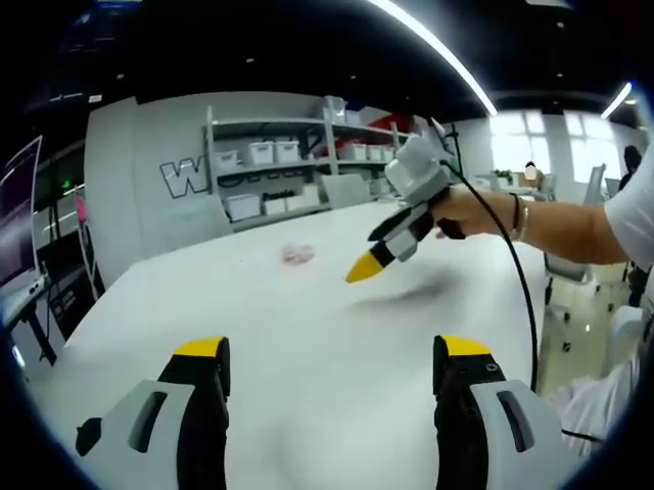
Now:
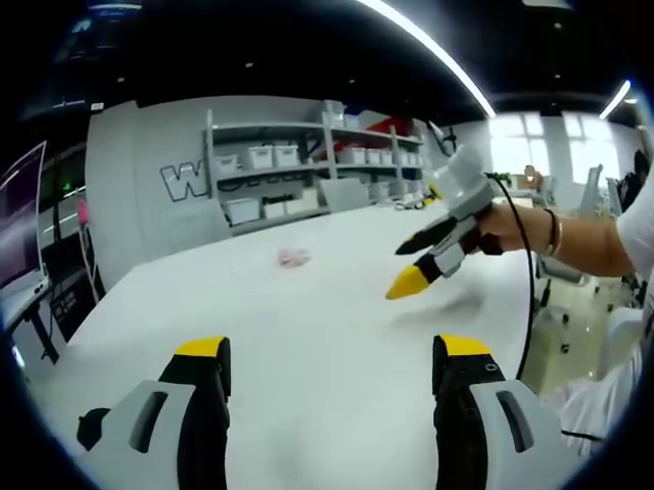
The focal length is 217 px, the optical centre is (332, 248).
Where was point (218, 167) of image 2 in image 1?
[218, 163]
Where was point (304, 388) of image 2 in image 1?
[304, 383]
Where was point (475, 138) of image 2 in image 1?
[476, 135]
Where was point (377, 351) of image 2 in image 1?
[376, 348]
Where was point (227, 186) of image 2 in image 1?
[227, 182]
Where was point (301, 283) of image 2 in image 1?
[302, 280]
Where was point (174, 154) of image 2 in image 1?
[174, 150]
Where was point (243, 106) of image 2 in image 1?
[244, 102]
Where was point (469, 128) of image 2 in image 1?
[470, 125]
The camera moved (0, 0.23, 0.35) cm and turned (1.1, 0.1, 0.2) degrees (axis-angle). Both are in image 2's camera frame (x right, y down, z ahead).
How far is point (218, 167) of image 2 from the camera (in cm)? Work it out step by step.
Match in image 1: (218, 163)
Lens distortion: too large to triangulate
Estimated depth ≈ 173.7 cm
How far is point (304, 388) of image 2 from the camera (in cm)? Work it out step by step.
Match in image 1: (304, 383)
Lens distortion: too large to triangulate
Estimated depth ≈ 14.1 cm
